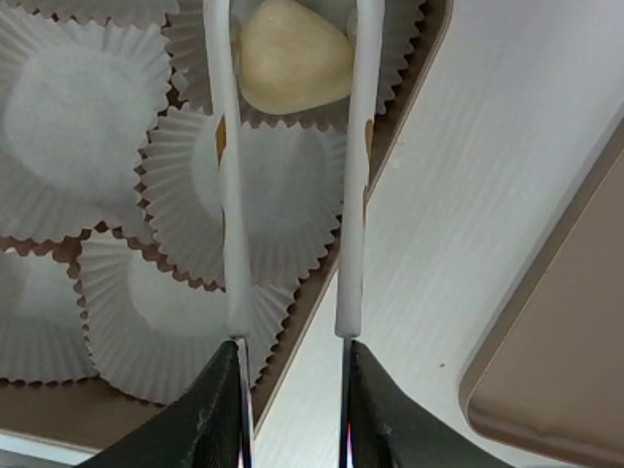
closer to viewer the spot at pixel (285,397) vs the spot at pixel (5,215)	The spot at pixel (5,215)
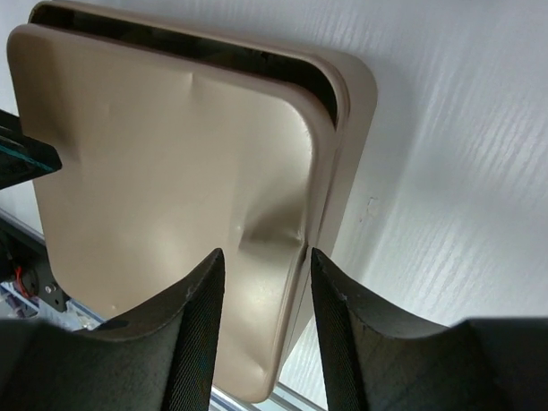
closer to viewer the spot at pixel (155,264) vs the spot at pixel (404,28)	The spot at pixel (404,28)
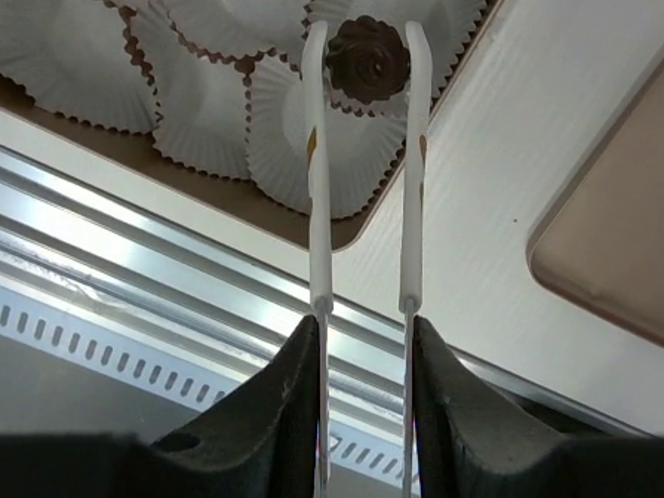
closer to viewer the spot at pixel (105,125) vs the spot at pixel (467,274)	The spot at pixel (105,125)
